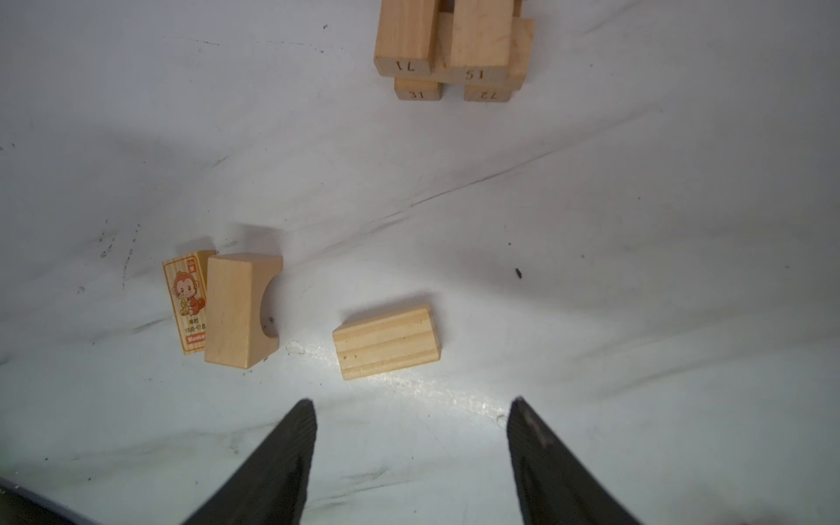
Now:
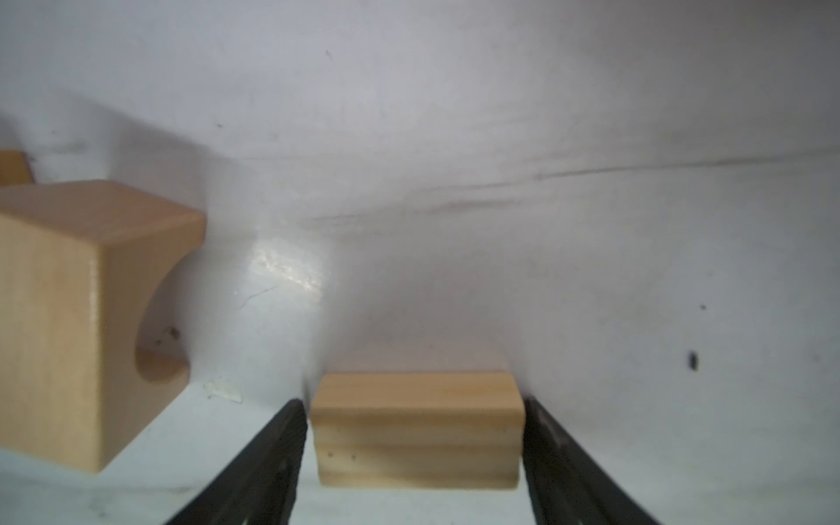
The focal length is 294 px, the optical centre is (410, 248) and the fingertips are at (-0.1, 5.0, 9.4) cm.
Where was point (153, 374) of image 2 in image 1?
[265, 334]
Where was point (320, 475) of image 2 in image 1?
[342, 372]
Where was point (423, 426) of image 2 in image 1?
[384, 330]
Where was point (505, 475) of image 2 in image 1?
[430, 351]
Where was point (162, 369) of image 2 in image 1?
[268, 335]
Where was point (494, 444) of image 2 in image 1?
[419, 332]
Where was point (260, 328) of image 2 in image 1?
[308, 307]
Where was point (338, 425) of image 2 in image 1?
[346, 338]
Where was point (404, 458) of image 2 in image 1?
[379, 351]
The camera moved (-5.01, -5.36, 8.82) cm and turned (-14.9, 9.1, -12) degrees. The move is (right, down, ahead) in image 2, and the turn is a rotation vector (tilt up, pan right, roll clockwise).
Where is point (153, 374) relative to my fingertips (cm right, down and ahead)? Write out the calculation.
In image 1: (265, 334)
Lens distortion: small
Without the rotation = (265, 334) rotated by (14.9, -9.1, 12) degrees = (199, 221)
Parallax in y = 221 − 374 = -153 px
Pixels from centre = 221 − 248 = -27 px
Depth = (focal length × move down − pixels from centre × move ahead) / parallax = (294 × (-5.36) − (-27) × 8.82) / (-153) = (-1575.84 − (-238.14)) / (-153) = -1337.7 / (-153) = 8.7 cm
Right of the camera ≈ -7.6 cm
Down from the camera ≈ 3.5 cm
From the fingertips = (right, down, depth) − fingertips = (-7.6, 3.5, 8.7) − (-0.1, 5.0, 9.4) = (-7.5, -1.5, -0.7) cm
Would closing now pinch that exact spot? no
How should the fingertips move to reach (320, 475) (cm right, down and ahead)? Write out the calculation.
In image 1: (342, 372)
Lens distortion: small
Without the rotation = (342, 372) rotated by (14.9, -9.1, 12) degrees = (280, 273)
Parallax in y = 273 − 475 = -202 px
Pixels from centre = 273 − 248 = 25 px
Depth = (focal length × move down − pixels from centre × move ahead) / parallax = (294 × (-5.36) − 25 × 8.82) / (-202) = (-1575.84 − 220.5) / (-202) = -1796.34 / (-202) = 8.9 cm
Right of the camera ≈ -2.7 cm
Down from the camera ≈ 6.5 cm
From the fingertips = (right, down, depth) − fingertips = (-2.7, 6.5, 8.9) − (-0.1, 5.0, 9.4) = (-2.6, 1.5, -0.5) cm
Would closing now pinch that exact spot? maybe
